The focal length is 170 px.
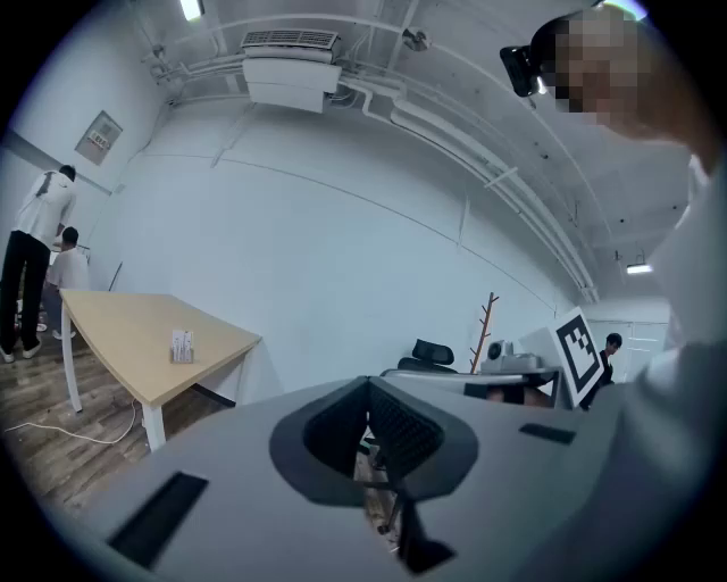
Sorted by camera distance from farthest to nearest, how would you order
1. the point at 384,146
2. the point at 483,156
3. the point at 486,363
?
1. the point at 384,146
2. the point at 483,156
3. the point at 486,363

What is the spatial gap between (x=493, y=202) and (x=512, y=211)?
0.43m

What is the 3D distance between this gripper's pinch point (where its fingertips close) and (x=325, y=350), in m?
1.32

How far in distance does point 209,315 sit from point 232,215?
865 mm

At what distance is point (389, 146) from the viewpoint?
147.8 centimetres

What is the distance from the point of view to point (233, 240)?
119.2 centimetres

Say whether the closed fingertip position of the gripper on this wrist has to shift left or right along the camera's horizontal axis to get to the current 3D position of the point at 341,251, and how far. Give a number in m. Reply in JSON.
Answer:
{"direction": "left", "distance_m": 0.190}

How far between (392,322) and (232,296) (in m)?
1.35

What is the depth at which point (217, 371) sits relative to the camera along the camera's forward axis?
1136 mm

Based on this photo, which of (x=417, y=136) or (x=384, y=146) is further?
(x=384, y=146)

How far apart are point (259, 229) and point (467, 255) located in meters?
1.97

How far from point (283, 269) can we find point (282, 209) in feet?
1.70

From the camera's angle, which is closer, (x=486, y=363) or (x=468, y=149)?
(x=486, y=363)

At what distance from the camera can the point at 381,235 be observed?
4.685ft

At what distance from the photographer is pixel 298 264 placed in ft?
4.25

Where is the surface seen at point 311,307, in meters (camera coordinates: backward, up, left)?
(-1.307, -0.126, 0.408)

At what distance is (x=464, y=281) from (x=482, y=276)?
0.912ft

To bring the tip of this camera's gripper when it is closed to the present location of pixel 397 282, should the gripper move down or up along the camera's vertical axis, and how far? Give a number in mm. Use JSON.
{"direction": "up", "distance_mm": 130}

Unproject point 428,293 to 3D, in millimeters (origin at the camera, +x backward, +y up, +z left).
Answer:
(-1497, -21, -590)

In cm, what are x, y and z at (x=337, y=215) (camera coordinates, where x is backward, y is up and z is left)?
(-136.3, 64.2, 21.8)

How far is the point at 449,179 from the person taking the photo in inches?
63.16

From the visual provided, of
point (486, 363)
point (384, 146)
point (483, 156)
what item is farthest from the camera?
point (384, 146)

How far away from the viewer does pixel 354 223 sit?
1.39 metres

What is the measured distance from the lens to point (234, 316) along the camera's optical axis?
46.74 inches

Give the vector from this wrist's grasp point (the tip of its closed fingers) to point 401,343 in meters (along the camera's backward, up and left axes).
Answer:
(-1.326, -0.404, -0.321)

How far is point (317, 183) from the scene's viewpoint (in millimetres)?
1334

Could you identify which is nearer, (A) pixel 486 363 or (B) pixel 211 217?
(A) pixel 486 363
